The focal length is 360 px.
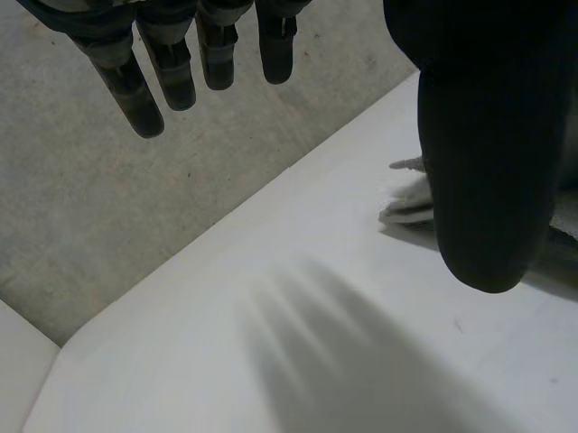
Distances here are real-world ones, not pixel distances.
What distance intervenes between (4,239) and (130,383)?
1.252 feet

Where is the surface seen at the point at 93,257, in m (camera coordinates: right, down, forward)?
(-0.343, 0.067, 0.615)

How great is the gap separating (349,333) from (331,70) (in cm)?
57.9

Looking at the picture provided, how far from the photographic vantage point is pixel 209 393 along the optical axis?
278mm

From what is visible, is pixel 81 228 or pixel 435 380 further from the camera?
pixel 81 228

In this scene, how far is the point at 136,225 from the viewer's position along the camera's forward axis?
0.628 meters

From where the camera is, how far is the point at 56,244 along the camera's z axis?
59.1 cm

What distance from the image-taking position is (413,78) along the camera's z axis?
0.725m

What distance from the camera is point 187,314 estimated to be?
422 mm

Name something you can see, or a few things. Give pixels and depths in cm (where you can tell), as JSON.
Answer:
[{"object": "white tabletop", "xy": [226, 361], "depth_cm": 30.1}, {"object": "towel", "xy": [408, 206]}]

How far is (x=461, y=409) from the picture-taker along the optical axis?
165 millimetres

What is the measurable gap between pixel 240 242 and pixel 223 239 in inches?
2.35

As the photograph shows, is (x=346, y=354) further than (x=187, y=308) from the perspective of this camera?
No

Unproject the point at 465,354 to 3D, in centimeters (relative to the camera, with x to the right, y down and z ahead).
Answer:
(9.2, 7.1, 18.4)

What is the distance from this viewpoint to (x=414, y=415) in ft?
0.572

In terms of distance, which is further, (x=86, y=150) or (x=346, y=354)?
(x=86, y=150)

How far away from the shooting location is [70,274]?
1.997 ft

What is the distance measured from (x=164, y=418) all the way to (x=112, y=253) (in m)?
0.413
